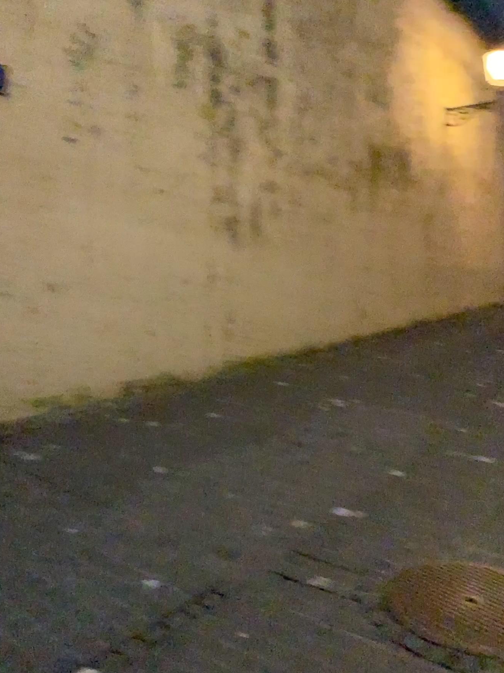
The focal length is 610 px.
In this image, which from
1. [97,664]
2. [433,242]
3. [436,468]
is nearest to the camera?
[97,664]

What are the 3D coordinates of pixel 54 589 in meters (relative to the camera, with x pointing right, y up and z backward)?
(-0.84, -1.07, -2.59)

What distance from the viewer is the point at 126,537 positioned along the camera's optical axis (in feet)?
10.1

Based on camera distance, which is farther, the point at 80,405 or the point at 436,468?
the point at 80,405

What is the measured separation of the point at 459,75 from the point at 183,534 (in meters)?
3.58

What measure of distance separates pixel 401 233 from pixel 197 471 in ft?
7.10

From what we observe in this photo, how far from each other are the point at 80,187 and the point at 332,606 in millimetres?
3687

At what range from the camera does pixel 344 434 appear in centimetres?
481

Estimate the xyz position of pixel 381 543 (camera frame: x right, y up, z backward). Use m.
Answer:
(0.66, -1.06, -3.14)

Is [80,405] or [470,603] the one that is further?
[80,405]

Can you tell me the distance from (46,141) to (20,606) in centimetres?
346

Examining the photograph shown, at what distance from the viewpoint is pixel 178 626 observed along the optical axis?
7.81 feet

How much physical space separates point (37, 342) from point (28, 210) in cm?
101

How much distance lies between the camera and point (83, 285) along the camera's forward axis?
492 centimetres

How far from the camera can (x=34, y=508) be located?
333 centimetres

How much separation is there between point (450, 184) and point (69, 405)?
330 cm

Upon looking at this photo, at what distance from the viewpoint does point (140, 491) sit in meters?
3.64

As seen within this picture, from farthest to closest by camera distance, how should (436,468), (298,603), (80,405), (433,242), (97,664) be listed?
(80,405) → (436,468) → (433,242) → (298,603) → (97,664)

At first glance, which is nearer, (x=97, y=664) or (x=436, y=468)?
(x=97, y=664)

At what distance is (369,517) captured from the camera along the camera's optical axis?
345 cm

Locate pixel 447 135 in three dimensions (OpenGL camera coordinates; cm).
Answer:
(130, 133, -407)

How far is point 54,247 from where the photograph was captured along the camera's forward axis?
4.76 m

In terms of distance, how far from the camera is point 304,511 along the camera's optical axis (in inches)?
138
